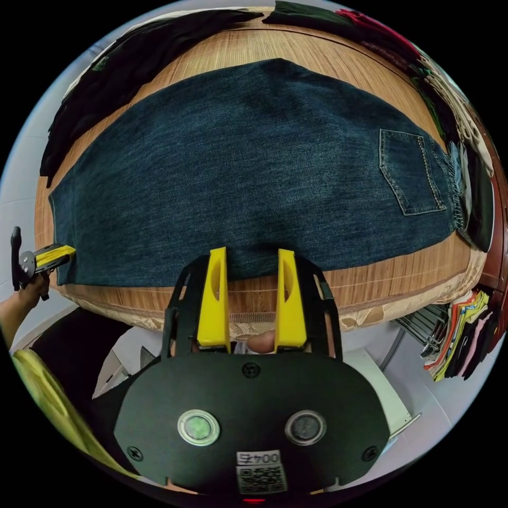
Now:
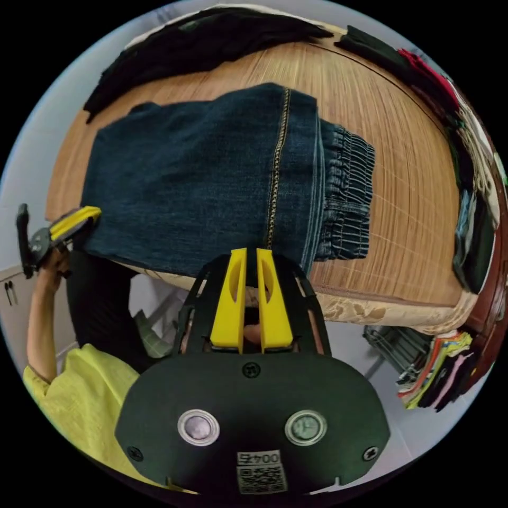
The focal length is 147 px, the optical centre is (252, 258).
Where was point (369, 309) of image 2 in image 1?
[362, 318]
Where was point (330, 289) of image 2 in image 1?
hidden
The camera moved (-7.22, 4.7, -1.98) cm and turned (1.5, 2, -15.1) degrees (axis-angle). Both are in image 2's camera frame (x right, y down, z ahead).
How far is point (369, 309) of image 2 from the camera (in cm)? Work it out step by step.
In image 1: (362, 318)
Lens distortion: too large to triangulate
Estimated depth ≈ 19.9 cm
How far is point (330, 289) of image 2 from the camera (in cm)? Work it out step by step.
In image 1: hidden, so can't triangulate
Estimated depth ≈ 19.4 cm
